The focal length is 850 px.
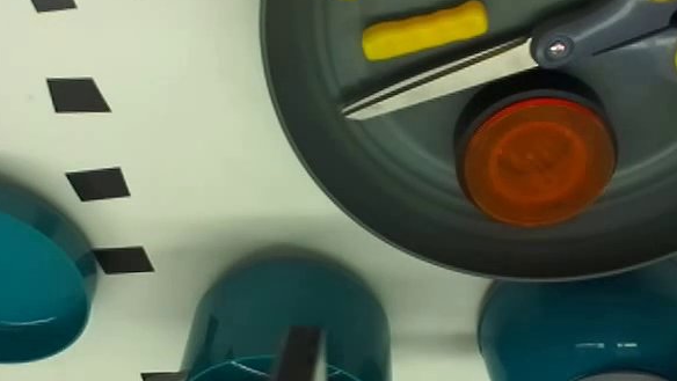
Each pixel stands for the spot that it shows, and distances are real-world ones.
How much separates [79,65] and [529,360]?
0.827ft

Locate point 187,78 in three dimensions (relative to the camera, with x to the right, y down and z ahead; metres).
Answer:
(-0.068, -0.050, 0.393)

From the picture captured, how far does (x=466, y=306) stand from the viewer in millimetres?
467

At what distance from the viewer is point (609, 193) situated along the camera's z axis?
40.6 centimetres

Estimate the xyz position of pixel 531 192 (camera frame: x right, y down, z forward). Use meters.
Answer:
(0.089, 0.001, 0.387)

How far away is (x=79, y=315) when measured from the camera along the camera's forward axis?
464 millimetres

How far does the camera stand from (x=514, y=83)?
1.226 feet

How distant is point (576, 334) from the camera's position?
398mm

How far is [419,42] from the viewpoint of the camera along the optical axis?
356mm

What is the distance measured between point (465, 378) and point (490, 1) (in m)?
0.241

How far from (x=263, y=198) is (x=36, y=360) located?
16.3 centimetres

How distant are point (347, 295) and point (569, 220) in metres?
0.118

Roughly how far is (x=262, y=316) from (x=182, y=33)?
5.35 inches

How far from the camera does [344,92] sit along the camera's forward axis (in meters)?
0.377

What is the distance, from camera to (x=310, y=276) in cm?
43.6

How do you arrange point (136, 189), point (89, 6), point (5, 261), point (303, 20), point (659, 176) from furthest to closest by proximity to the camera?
point (5, 261), point (136, 189), point (659, 176), point (89, 6), point (303, 20)

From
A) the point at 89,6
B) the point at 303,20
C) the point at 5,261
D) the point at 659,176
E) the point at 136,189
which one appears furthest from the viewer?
the point at 5,261

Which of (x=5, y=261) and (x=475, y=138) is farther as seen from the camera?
(x=5, y=261)

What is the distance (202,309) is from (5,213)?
0.349 ft

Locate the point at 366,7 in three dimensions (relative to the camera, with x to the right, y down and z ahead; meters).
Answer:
(0.012, -0.075, 0.357)

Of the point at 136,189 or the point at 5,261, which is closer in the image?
the point at 136,189

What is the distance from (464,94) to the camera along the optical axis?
0.383 m

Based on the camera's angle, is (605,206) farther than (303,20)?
Yes
